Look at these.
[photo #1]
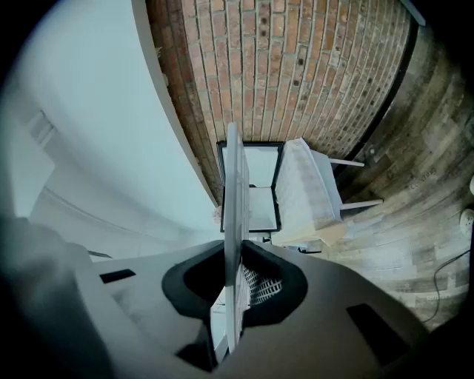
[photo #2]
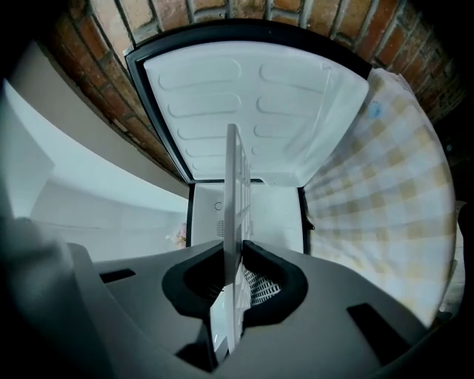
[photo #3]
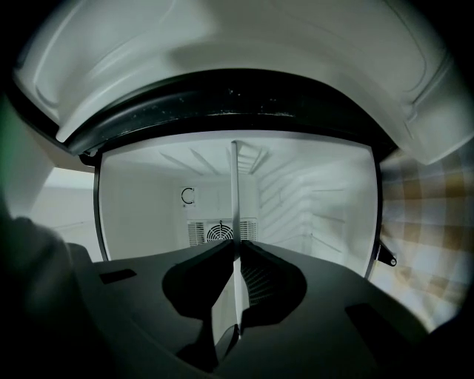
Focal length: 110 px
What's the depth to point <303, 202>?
30.3 cm
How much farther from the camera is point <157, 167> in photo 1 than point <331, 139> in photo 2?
61.7 cm
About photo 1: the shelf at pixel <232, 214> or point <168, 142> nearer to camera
the shelf at pixel <232, 214>
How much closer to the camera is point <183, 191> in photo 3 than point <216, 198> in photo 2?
31.3 cm
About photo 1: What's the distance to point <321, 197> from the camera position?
48.5 cm
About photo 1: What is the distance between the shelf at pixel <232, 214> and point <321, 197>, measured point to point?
58.2 cm
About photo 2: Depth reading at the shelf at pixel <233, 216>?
9.0 cm
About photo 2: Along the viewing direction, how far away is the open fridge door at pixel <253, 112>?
19.6 cm
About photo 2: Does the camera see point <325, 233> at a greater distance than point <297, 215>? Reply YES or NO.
NO
